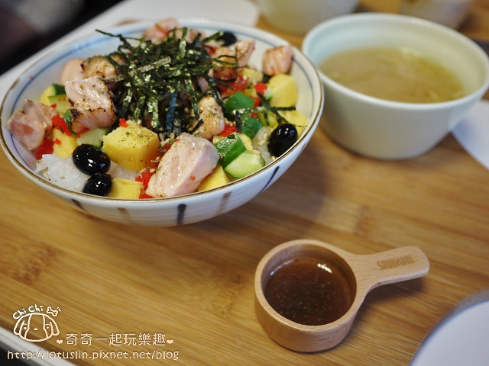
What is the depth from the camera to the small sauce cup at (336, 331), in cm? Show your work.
Edge pixels: (259, 261), (427, 273)
True size across the line of sight ≈ 9.8 cm
Size in the image = sqrt((427 - 259)^2 + (273 - 261)^2) = 168 px
Focal length ≈ 400 px
Distance = focal length * true size / size in the image = 400 * 9.8 / 168 = 23.3 cm
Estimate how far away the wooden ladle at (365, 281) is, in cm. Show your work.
Edge pixels: (257, 264), (425, 274)
True size across the line of sight ≈ 9.8 cm
Size in the image = sqrt((425 - 257)^2 + (274 - 264)^2) = 168 px
Distance = focal length * true size / size in the image = 400 * 9.8 / 168 = 23.3 cm
